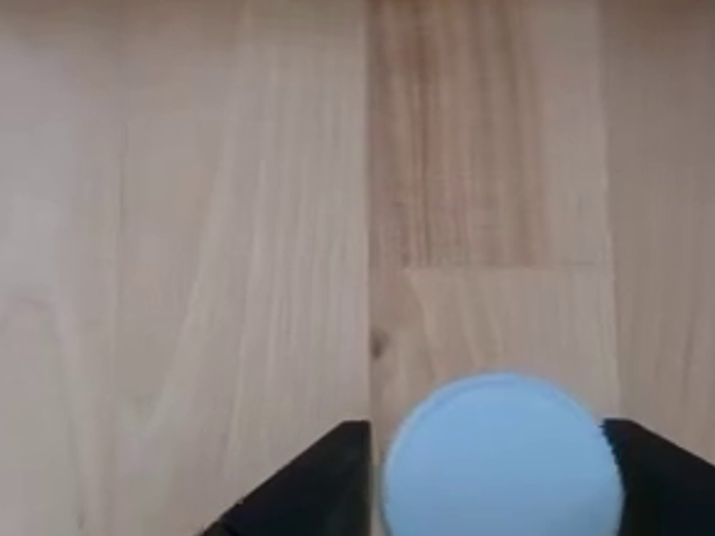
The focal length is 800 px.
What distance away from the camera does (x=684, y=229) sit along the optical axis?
15.4cm

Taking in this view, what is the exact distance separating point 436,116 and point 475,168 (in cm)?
1.3

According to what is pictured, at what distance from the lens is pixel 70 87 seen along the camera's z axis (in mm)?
163

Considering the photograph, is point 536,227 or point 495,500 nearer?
point 495,500

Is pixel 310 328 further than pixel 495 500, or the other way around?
pixel 310 328

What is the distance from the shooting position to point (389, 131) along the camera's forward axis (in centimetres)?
15.9

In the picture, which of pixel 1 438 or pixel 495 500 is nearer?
pixel 495 500

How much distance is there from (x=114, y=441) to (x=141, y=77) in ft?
0.233

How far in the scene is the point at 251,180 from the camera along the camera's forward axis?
6.21 inches

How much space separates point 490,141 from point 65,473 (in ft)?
0.336

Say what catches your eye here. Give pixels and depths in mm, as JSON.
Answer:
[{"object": "small white bottle", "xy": [504, 497], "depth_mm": 85}]

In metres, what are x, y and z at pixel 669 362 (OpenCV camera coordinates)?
(0.060, 0.018, 0.149)

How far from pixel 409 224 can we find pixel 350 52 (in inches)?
1.46

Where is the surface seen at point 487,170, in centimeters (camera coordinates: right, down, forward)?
(2.6, -1.9, 15.7)

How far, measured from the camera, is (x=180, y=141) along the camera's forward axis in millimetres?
160

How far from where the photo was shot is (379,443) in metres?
0.147

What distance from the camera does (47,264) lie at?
0.510 ft

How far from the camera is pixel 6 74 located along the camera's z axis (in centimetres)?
16.3
